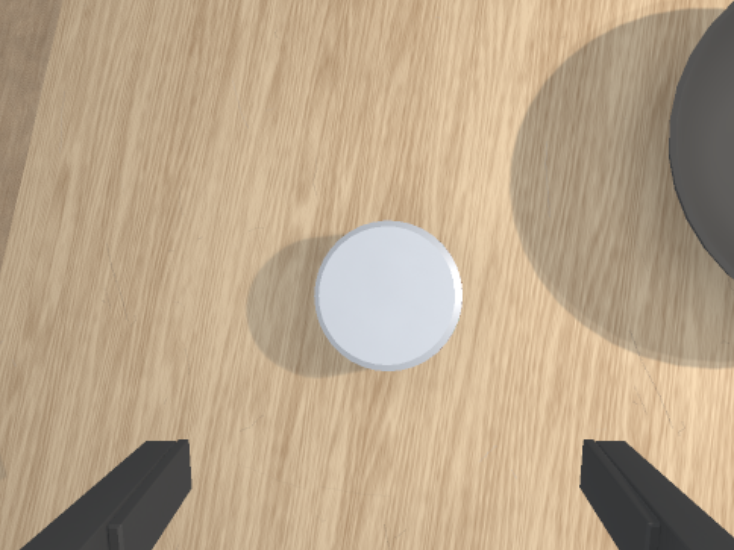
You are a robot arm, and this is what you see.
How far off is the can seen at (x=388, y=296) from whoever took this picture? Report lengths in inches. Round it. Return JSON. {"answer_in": 10}
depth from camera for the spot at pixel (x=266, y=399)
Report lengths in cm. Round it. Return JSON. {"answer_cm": 30}
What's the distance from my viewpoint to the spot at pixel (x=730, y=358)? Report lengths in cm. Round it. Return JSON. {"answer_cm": 24}
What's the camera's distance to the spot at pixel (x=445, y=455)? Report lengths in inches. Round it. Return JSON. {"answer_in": 11}
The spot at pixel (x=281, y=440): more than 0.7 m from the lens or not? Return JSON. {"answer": false}
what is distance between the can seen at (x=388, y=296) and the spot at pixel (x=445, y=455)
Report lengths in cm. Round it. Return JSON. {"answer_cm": 11}
